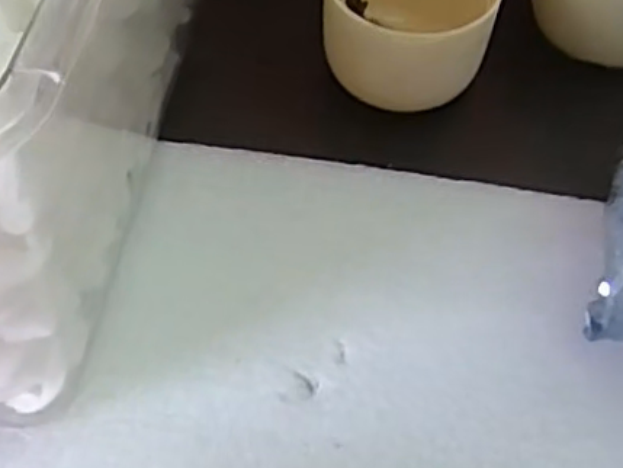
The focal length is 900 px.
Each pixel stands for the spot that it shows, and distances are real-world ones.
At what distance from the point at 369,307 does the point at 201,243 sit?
0.06 meters

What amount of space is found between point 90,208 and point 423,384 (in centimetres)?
11.9

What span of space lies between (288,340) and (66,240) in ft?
0.31

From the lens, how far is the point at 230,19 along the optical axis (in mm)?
381

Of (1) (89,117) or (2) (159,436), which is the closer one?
(1) (89,117)

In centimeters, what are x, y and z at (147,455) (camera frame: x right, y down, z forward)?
(-4.9, 6.7, 27.2)

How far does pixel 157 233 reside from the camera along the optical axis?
0.32m

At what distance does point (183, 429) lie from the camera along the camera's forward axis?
278 mm

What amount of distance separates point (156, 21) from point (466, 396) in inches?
6.16

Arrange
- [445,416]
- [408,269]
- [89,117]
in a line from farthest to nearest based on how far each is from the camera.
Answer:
1. [408,269]
2. [445,416]
3. [89,117]

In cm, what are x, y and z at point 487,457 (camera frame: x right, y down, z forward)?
(5.4, 6.8, 27.6)

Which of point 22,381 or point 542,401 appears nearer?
point 22,381

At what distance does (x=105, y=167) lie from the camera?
0.26m

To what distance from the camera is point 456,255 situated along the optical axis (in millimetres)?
325

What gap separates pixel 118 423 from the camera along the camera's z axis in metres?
0.28

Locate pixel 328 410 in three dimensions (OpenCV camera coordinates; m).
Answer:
(0.005, 0.055, 0.284)

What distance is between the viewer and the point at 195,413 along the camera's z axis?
11.07 inches

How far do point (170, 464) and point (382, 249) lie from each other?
10.7cm

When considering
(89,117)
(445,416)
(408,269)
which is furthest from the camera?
(408,269)

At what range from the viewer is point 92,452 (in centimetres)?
27.2

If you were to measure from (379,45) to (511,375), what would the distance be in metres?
0.13

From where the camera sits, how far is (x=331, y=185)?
33.6 cm
